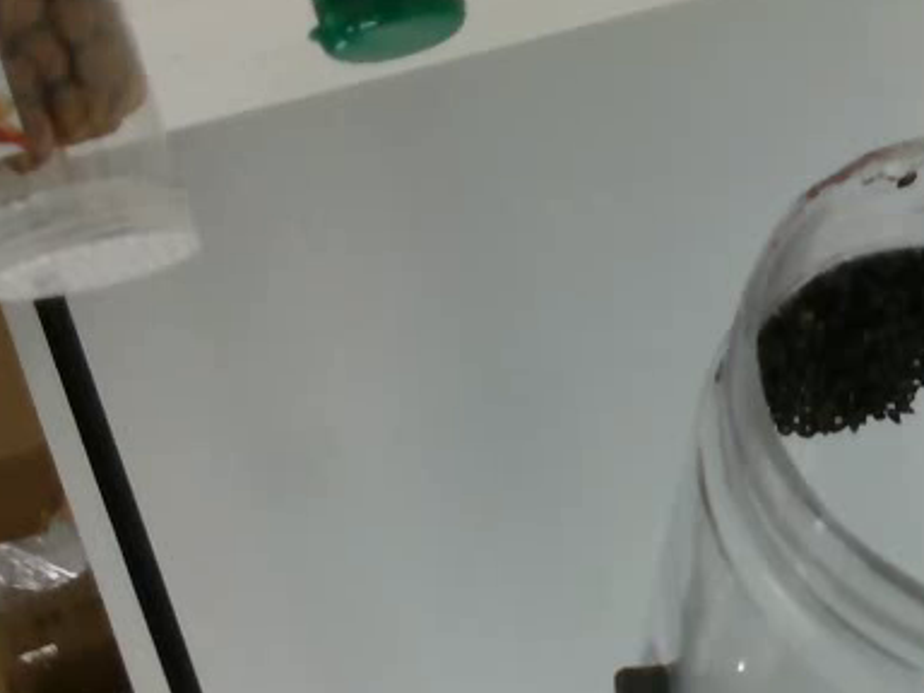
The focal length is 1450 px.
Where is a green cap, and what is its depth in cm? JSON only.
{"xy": [371, 20], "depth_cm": 33.9}
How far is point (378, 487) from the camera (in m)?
1.056
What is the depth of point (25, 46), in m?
0.399
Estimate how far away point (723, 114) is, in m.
1.009
